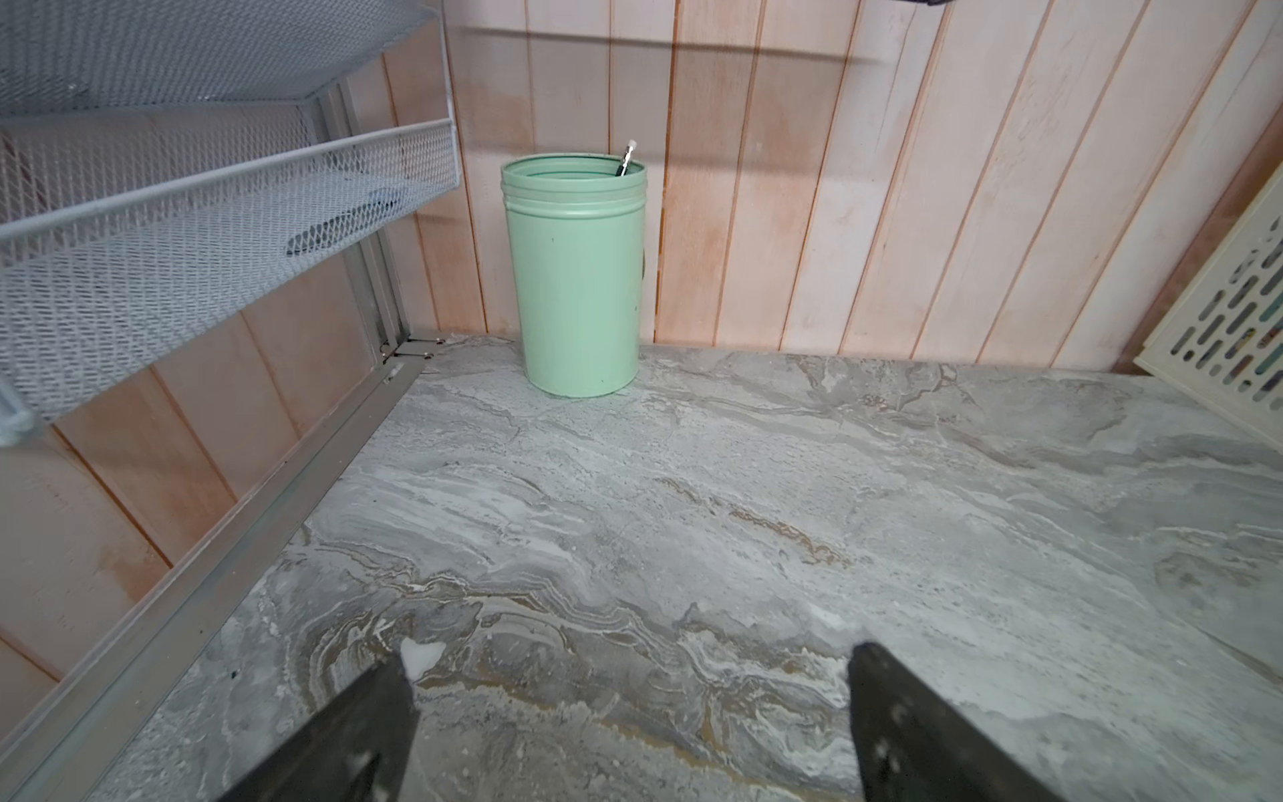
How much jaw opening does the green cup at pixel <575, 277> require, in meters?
Best guess: 0.099 meters.
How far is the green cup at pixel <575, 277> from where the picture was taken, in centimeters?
32.8 centimeters, roughly.
